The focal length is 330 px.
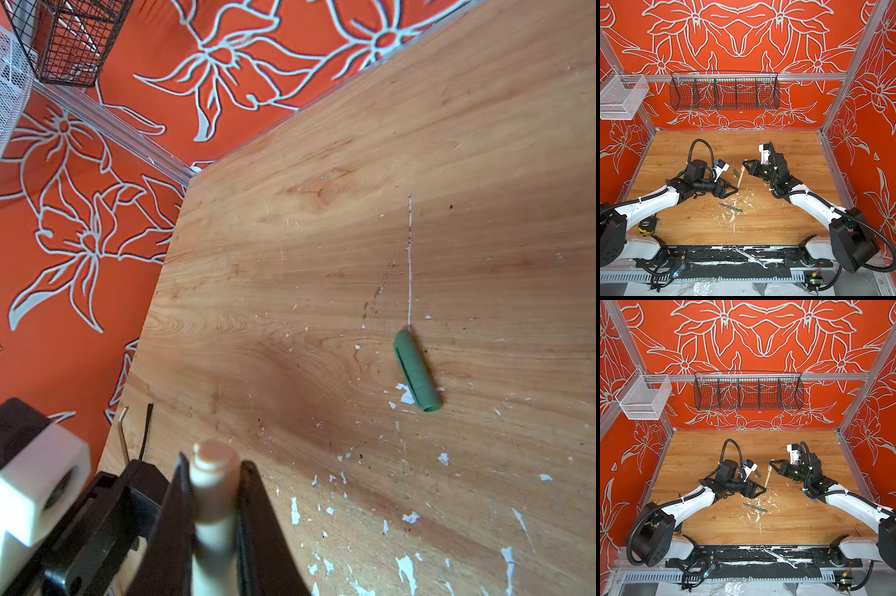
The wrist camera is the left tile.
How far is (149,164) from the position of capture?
28.88 inches

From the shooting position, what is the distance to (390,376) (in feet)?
0.994

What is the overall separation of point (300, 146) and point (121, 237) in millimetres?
447

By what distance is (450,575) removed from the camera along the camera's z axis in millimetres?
237

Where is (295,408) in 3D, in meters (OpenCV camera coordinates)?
(-0.006, 0.104, 0.348)

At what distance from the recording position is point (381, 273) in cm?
34.0

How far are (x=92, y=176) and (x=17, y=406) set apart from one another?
67.4 centimetres

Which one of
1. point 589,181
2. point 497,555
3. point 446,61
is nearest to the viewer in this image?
point 497,555

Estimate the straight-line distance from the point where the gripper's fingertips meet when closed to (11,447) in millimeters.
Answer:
88

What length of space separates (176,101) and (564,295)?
2.022 ft

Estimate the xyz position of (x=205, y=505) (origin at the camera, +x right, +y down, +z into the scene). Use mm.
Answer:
(-23, 46, 78)

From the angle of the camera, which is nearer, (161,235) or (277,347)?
(277,347)

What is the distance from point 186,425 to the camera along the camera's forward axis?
457 mm

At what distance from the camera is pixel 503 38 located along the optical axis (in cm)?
34.2

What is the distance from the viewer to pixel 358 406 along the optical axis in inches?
12.22

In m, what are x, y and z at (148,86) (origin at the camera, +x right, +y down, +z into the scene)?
(-0.278, -0.369, 0.565)

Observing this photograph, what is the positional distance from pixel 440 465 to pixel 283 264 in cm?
25.4

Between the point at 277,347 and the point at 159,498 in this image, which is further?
the point at 277,347

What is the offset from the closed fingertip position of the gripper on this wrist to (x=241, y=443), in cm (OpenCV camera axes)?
(-4.2, 10.7, 28.8)

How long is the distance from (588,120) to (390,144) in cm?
15.1

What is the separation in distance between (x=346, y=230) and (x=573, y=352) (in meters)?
0.204

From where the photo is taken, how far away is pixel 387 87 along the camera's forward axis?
41.8 centimetres

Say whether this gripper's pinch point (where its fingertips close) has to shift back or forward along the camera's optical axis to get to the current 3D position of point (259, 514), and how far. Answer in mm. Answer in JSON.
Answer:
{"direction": "back", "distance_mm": 19}

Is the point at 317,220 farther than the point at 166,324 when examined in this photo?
No

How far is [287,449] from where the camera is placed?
0.340 m

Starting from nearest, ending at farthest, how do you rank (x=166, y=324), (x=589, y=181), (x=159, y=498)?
(x=159, y=498), (x=589, y=181), (x=166, y=324)

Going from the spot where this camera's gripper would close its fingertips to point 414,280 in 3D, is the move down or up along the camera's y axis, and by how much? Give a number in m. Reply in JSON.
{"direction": "up", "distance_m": 0.062}
